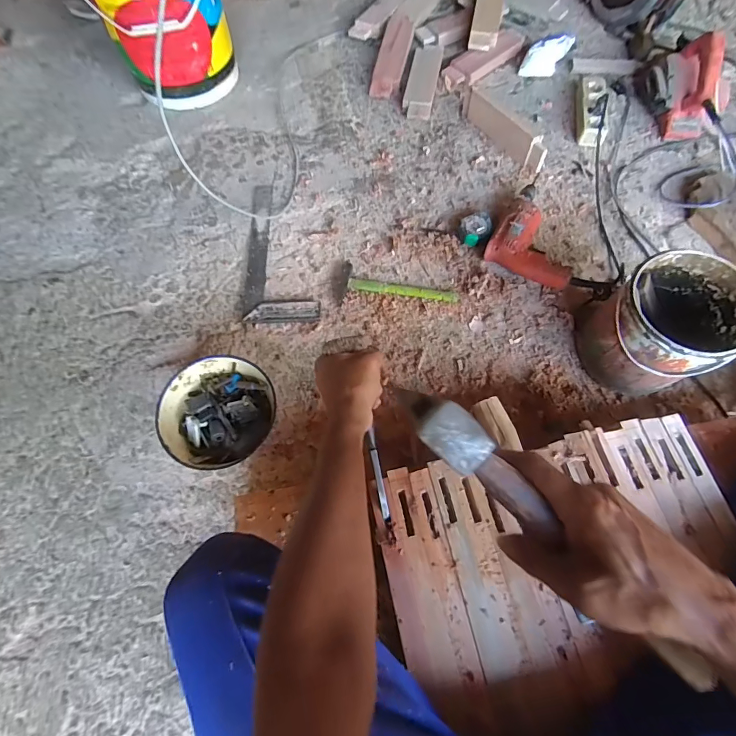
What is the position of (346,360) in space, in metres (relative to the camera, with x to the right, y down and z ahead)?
(-0.024, -0.009, 0.453)

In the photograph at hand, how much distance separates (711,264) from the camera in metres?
0.609

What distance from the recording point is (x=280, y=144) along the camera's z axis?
0.971 m

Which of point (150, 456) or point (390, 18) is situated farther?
point (390, 18)

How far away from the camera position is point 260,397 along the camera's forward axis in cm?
68.2

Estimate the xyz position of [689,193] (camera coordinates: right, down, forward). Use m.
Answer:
(0.686, -0.373, 0.848)

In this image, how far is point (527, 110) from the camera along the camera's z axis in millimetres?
986

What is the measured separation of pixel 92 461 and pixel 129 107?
3.117 feet

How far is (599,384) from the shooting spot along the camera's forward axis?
2.385 ft

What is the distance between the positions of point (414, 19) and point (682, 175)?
80.5cm

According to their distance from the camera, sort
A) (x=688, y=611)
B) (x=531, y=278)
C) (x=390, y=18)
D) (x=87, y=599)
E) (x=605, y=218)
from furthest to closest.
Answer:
(x=390, y=18) > (x=605, y=218) > (x=531, y=278) > (x=87, y=599) > (x=688, y=611)

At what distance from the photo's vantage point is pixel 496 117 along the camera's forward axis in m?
0.913

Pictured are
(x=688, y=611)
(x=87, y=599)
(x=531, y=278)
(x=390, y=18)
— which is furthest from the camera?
(x=390, y=18)

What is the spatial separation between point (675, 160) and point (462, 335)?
68.5 centimetres

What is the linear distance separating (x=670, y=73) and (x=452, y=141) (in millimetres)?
507

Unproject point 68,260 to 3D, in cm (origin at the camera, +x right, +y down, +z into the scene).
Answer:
(-64.6, -23.2, 85.8)

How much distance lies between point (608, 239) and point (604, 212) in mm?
72

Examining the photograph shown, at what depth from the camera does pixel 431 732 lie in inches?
13.74

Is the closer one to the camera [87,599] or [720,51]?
[87,599]

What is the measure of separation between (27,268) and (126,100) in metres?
0.568

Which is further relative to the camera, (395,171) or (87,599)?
(395,171)

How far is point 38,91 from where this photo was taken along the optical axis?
1.093 m

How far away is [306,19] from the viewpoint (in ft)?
3.879
